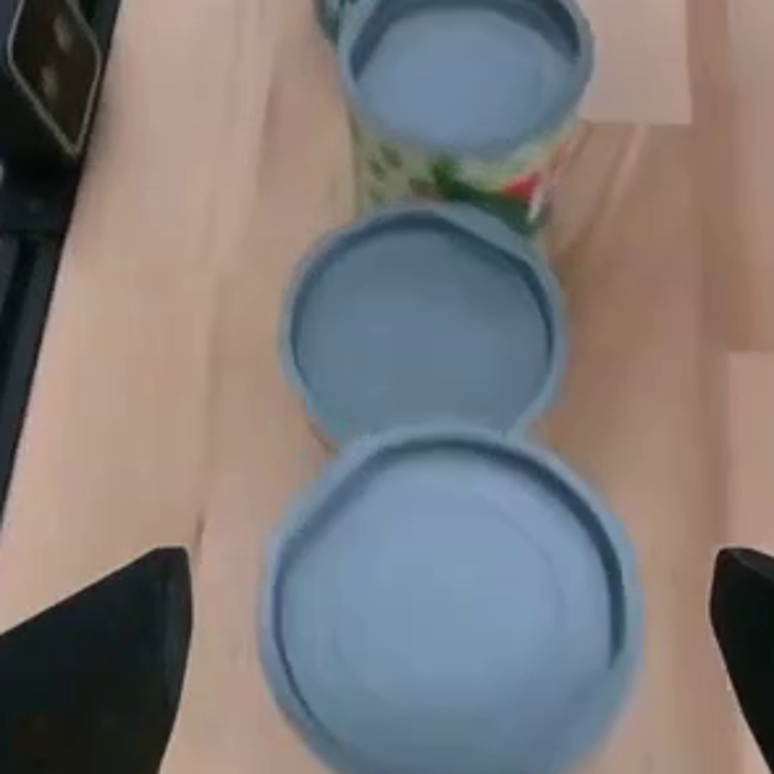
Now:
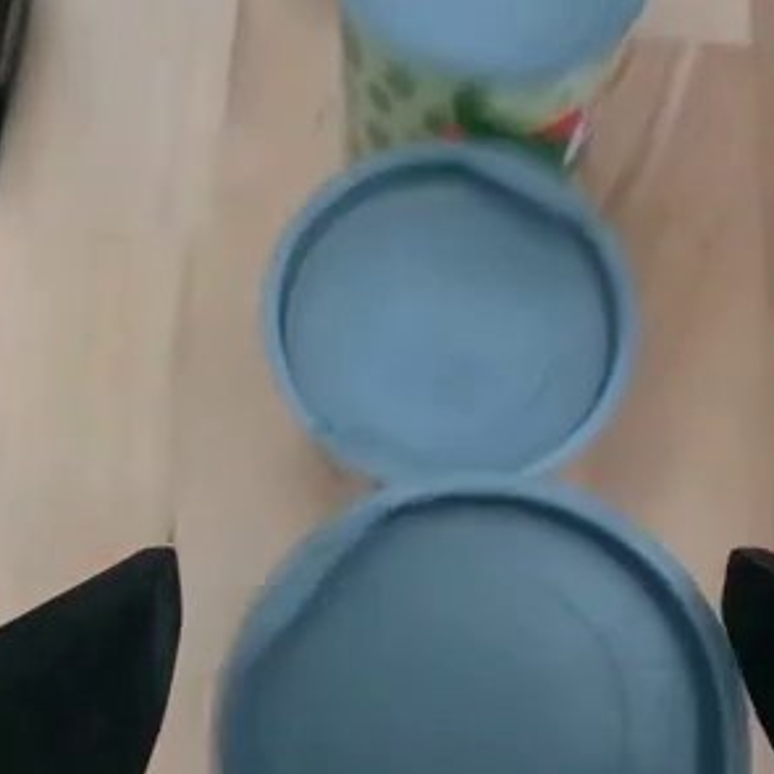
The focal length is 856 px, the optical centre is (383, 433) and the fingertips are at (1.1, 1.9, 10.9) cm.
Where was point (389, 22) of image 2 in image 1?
[382, 108]
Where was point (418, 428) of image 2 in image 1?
[400, 418]
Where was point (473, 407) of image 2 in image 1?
[448, 408]
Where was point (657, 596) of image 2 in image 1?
[588, 529]
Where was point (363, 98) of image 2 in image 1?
[364, 169]
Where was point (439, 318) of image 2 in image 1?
[417, 335]
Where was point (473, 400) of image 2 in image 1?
[444, 397]
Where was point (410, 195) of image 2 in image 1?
[396, 241]
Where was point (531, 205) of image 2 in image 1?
[489, 248]
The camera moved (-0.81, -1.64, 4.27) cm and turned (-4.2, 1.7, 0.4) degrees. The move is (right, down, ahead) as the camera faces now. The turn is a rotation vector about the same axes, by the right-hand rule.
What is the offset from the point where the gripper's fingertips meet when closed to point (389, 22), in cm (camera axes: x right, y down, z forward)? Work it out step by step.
In image 1: (382, 108)
Lens distortion: small
Without the rotation = (382, 108) rotated by (4.2, -1.7, -0.4) degrees = (354, 34)
Shift in x = 354 − 389 = -35 px
Pixels from centre = 354 − 383 = -29 px
Depth = (focal length × move right − pixels from centre × move ahead) / shift = (856 × (-0.81) − (-29) × 4.27) / (-35) = (-693.36 − (-123.83)) / (-35) = -569.53 / (-35) = 16.3 cm
Right of the camera = (x − centre x) × depth / focal length = (389 − 383) × 16.3 / 856 = 0.1 cm
Down from the camera = (y − centre y) × depth / focal length = (22 − 433) × 16.3 / 856 = -7.8 cm
Offset = (right, down, depth) − fingertips = (0.1, -7.8, 16.3) − (1.1, 1.9, 10.9) = (-1.0, -9.7, 5.4) cm
Would closing now pinch that exact spot? no
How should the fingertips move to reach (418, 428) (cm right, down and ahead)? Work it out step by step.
In image 1: (400, 418)
Lens distortion: small
Without the rotation = (400, 418) rotated by (4.2, -1.7, -0.4) degrees = (374, 355)
Shift in y = 355 − 428 = -73 px
Pixels from centre = 355 − 433 = -78 px
Depth = (focal length × move down − pixels from centre × move ahead) / shift = (856 × (-1.64) − (-78) × 4.27) / (-73) = (-1403.84 − (-333.06)) / (-73) = -1070.78 / (-73) = 14.7 cm
Right of the camera = (x − centre x) × depth / focal length = (418 − 383) × 14.7 / 856 = 0.6 cm
Down from the camera = (y − centre y) × depth / focal length = (428 − 433) × 14.7 / 856 = -0.1 cm
Offset = (right, down, depth) − fingertips = (0.6, -0.1, 14.7) − (1.1, 1.9, 10.9) = (-0.5, -2.0, 3.8) cm
Would closing now pinch that exact spot? no
